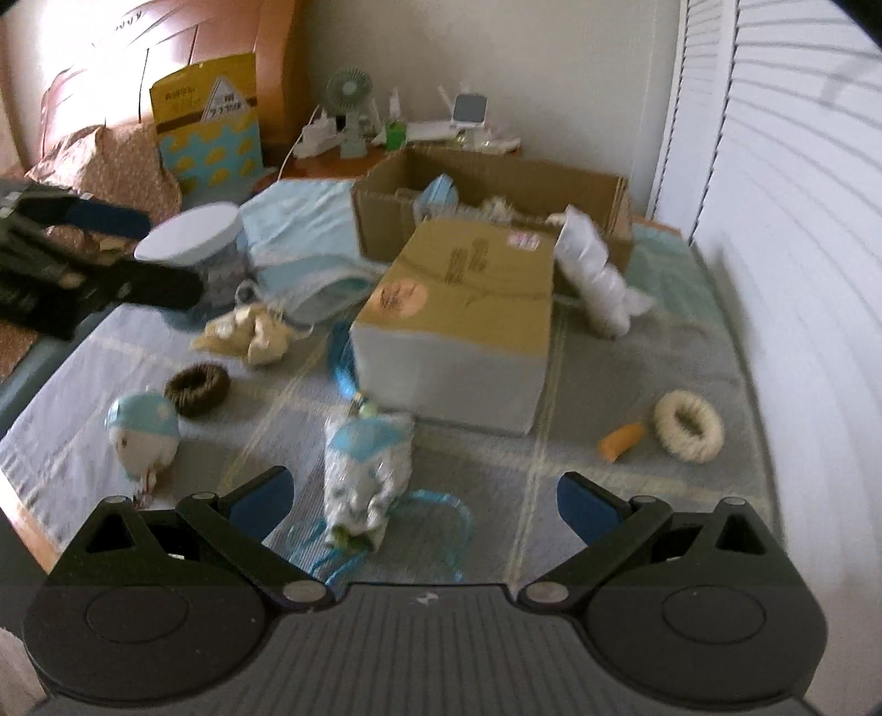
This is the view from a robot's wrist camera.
> An instruction says 'move ___ from the cream scrunchie seen at (689, 424) to reach the blue hat' in the camera's view. Which word would make it wrong, left or right?
Right.
> Viewed in portrait after an anticlockwise quarter-turn, does the blue hat lie toward the bottom or top?
Bottom.
> The closed box seen at (463, 309) is smaller than the blue hat in real life: true or false?
False.
